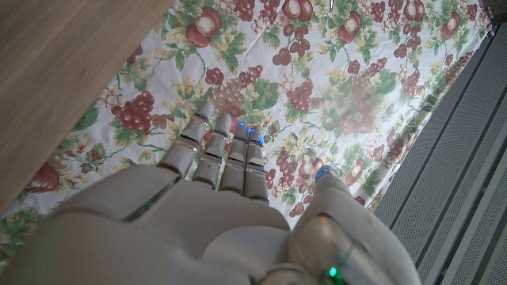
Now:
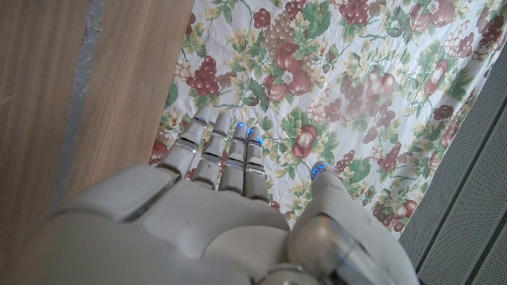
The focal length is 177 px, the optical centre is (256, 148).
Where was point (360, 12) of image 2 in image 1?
[304, 102]
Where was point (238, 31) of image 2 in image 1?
[187, 79]
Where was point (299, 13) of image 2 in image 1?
[251, 84]
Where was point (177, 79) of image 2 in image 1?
[100, 104]
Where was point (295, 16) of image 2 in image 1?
[247, 85]
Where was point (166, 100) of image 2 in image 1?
[77, 123]
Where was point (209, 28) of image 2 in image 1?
[155, 66]
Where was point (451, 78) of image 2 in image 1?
[366, 176]
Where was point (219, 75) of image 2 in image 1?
[153, 114]
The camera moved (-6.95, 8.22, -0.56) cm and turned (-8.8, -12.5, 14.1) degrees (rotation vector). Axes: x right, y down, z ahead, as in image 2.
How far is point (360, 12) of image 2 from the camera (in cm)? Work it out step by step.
Same point in image 1: (304, 102)
Lens distortion: small, but non-square pixels can throw off triangulation
Depth ≈ 45.3 cm
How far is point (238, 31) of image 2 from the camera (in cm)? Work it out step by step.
Same point in image 1: (187, 79)
Lens distortion: small, but non-square pixels can throw off triangulation
Depth ≈ 43.5 cm
